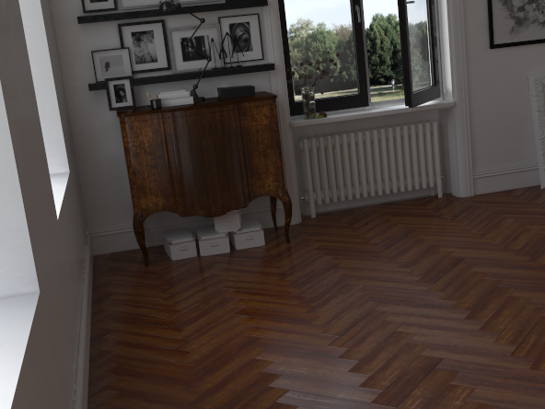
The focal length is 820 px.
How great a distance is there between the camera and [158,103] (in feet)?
20.7

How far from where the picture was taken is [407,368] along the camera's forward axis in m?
4.06

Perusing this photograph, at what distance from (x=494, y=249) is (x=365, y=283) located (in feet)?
3.60

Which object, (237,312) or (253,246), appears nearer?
(237,312)

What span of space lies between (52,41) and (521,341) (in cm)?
403

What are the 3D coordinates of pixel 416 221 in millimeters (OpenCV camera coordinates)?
(1227, 145, 6890)

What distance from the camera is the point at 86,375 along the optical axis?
437cm

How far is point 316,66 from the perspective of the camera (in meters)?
7.37

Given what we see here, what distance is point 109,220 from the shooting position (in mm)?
6978

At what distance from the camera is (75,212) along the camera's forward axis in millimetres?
5735

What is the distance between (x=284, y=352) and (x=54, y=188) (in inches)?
73.5

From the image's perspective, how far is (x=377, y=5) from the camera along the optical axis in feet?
34.4

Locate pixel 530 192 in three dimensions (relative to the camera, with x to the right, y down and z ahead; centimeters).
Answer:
(240, -12, 747)

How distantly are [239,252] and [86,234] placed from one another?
4.23 ft

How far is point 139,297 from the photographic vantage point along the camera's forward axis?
572 centimetres

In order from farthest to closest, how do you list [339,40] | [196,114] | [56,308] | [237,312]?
[339,40], [196,114], [237,312], [56,308]

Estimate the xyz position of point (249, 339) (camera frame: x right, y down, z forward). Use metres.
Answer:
(-0.13, 0.78, 4.71)

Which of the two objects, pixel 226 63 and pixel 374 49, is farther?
pixel 374 49

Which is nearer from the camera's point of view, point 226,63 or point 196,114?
point 196,114

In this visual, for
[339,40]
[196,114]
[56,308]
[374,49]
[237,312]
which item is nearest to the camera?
[56,308]

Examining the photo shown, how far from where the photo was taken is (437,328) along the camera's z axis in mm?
4534

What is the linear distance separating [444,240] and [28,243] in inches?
154

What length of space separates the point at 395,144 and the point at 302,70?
1.10 metres
